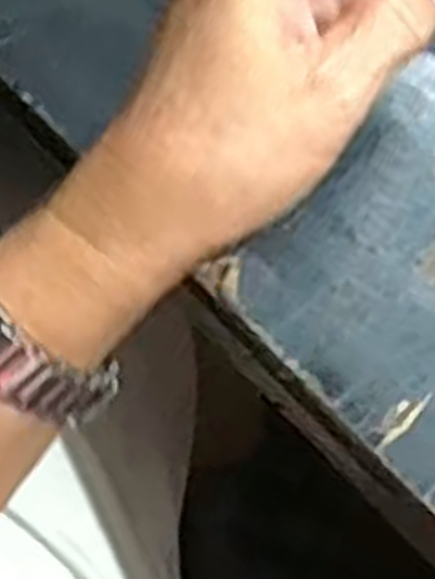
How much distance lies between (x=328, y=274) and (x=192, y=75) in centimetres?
9.1

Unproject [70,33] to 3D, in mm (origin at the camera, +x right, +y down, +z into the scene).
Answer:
(-48, -84, 360)

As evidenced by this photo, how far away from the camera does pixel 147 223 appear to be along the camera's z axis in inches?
10.83

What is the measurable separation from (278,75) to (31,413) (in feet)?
0.365

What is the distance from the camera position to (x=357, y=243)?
0.344 meters

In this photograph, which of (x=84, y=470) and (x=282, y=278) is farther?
(x=84, y=470)

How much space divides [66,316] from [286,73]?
0.082 metres

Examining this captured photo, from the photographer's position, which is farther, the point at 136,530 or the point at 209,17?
the point at 136,530

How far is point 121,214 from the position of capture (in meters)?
0.277

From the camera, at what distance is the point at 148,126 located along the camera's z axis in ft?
0.910

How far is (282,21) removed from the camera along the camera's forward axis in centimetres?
28.3

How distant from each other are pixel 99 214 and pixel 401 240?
0.108 m

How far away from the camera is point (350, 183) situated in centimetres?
34.8

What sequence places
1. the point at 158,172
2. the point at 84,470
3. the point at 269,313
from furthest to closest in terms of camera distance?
the point at 84,470, the point at 269,313, the point at 158,172

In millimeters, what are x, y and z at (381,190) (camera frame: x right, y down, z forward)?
(51, -31, 347)

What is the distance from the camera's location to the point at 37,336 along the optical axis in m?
0.284

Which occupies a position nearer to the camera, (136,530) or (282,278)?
(282,278)

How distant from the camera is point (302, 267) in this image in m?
0.342

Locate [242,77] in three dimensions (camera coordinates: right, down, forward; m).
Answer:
(0.006, -0.053, 0.275)

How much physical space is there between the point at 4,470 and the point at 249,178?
0.357 feet

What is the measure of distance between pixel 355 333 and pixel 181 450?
186 mm

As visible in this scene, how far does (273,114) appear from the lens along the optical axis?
27.3 centimetres

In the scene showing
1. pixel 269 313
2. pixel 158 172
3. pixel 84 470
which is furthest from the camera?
pixel 84 470
